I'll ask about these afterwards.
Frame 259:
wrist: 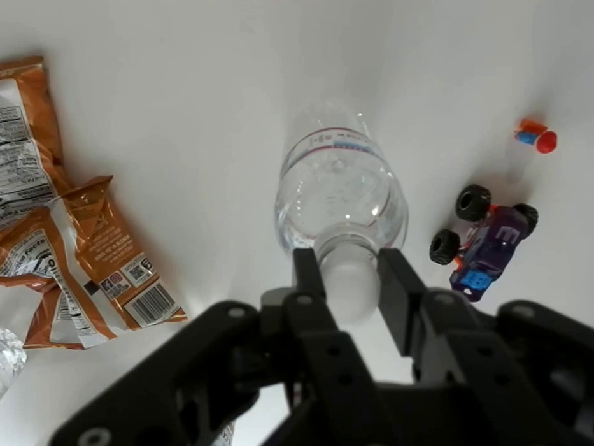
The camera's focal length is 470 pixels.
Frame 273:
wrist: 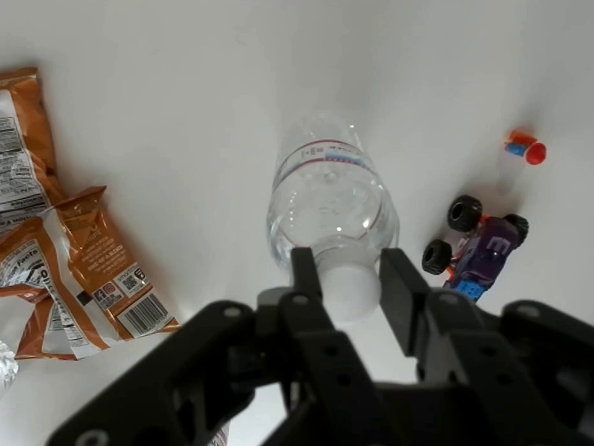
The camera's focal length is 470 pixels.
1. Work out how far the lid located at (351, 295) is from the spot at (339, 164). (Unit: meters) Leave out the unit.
0.07
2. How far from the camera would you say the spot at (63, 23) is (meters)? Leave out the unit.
0.31
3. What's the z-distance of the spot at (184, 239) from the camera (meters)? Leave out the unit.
0.38
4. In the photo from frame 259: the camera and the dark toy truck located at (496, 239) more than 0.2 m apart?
Yes.
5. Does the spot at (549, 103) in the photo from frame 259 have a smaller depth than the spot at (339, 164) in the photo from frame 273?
No.
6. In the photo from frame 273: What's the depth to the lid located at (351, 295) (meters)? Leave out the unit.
0.17
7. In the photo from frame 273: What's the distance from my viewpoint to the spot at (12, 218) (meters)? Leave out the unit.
0.35
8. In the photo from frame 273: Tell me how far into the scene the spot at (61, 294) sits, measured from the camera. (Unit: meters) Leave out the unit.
0.34
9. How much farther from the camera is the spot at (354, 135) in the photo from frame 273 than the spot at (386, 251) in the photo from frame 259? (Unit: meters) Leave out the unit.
0.17
